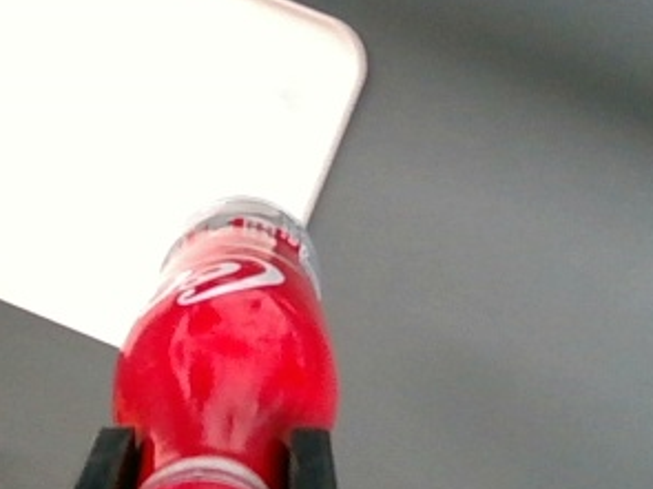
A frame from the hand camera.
Estimate depth: the point at (215, 401).
Answer:
roughly 149 mm
Compute the depth of the point at (368, 54) in camera coordinates.
Answer:
roughly 590 mm
How far away from the viewer does the point at (29, 282) sit?
Answer:
roughly 592 mm
Estimate the camera's range to the point at (375, 266).
Answer:
roughly 607 mm
Where along the depth axis is the point at (350, 140), counting from the camera?
Answer:
roughly 596 mm
Estimate the distance between the camera and the point at (38, 290).
Answer:
roughly 593 mm
If I'm looking through this camera, how far away is the point at (23, 231)?
Answer:
roughly 588 mm
